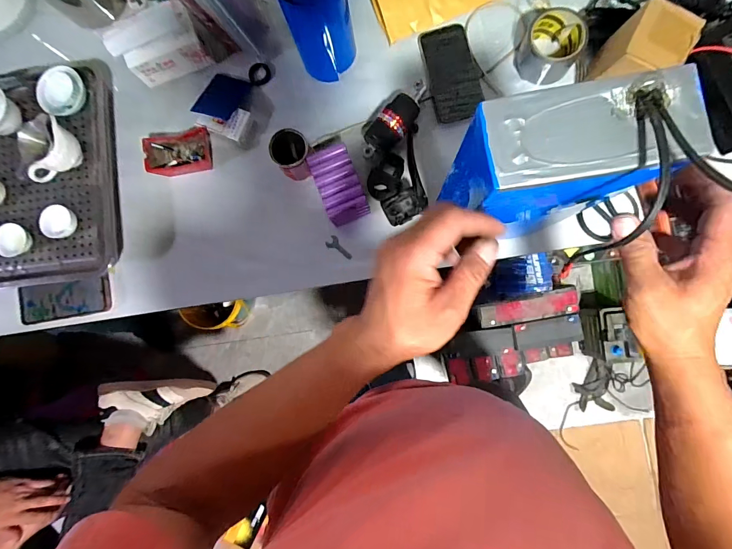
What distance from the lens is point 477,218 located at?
0.917ft

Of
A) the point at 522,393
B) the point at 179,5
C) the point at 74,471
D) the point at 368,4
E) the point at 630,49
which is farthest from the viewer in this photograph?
the point at 522,393

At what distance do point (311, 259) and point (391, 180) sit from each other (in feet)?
0.865

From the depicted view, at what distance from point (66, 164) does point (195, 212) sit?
216 millimetres

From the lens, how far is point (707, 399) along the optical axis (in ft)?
0.932

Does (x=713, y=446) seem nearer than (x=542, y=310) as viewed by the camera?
Yes

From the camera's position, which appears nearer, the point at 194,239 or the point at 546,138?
the point at 546,138

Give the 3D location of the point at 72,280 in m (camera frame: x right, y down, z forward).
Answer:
(-0.498, 0.010, 0.625)

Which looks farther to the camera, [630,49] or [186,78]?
[186,78]

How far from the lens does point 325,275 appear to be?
810mm

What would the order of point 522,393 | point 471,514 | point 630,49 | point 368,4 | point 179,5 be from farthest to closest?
point 522,393 → point 368,4 → point 179,5 → point 630,49 → point 471,514

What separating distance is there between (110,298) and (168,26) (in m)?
0.472

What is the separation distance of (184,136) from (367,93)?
34.7 centimetres

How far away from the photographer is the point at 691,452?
0.950 ft

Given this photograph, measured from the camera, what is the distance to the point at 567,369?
1.293 meters

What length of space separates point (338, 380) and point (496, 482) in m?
0.139

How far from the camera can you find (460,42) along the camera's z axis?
63.1 cm

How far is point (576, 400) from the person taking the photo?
4.203 ft

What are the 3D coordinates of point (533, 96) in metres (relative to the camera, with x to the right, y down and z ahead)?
(0.122, -0.130, 0.269)

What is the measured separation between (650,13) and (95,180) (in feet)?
2.909

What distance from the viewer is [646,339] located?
307 mm

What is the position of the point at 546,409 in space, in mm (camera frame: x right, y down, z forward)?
(641, 478, 1305)

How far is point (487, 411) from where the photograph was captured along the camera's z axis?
0.360 m
